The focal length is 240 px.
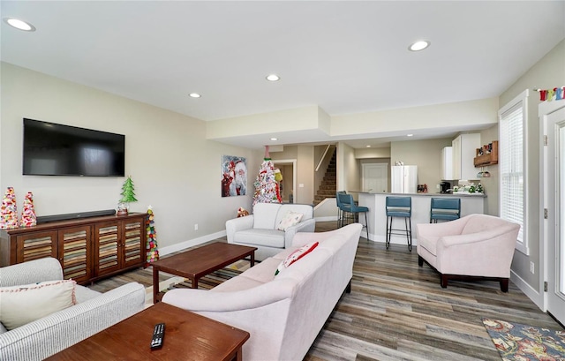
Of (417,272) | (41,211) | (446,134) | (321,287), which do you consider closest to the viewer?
(321,287)

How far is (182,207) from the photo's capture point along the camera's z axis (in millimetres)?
4621

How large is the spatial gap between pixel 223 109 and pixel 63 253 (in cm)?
302

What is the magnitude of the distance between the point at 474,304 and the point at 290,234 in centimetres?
223

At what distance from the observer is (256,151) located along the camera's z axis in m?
6.78

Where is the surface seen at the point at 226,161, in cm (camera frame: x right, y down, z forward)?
(-134, -44, 570)

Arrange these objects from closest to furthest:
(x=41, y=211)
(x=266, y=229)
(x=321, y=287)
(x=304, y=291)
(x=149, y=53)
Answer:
(x=304, y=291) → (x=321, y=287) → (x=149, y=53) → (x=41, y=211) → (x=266, y=229)

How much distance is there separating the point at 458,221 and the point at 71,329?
14.5ft

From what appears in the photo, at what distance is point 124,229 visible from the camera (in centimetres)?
330

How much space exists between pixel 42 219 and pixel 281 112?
358cm

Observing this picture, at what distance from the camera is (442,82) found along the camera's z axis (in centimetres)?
310

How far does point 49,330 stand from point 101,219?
2.41 m

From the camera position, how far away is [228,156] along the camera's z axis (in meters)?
5.76

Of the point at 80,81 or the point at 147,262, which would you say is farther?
the point at 147,262

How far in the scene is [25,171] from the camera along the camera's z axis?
2.64 meters

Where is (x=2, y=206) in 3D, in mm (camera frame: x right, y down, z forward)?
(-2878, 272, 2449)

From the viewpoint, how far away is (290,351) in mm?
1387

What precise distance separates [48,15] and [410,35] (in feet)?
9.73

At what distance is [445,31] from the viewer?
2057 millimetres

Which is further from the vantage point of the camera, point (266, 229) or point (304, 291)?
point (266, 229)

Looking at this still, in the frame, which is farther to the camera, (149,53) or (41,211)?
(41,211)

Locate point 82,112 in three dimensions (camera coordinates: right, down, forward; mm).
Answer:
(-2682, -912, 3199)

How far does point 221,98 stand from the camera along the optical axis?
12.2 ft
